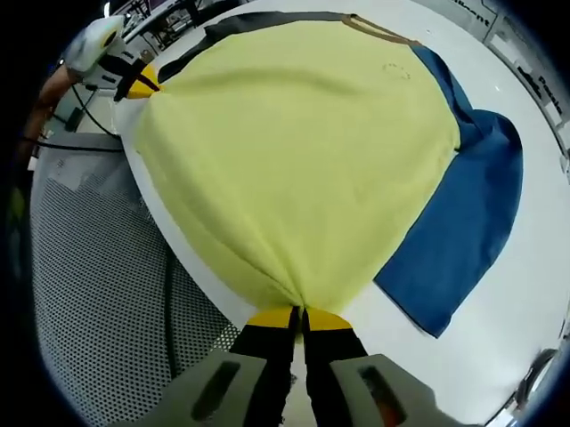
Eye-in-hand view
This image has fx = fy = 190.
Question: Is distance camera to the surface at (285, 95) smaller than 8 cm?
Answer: No

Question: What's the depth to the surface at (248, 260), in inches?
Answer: 5

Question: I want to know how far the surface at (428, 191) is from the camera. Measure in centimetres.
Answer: 11

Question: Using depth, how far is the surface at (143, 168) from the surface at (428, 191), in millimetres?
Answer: 275

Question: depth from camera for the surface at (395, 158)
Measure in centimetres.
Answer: 12

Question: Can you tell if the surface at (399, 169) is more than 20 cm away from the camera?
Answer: No

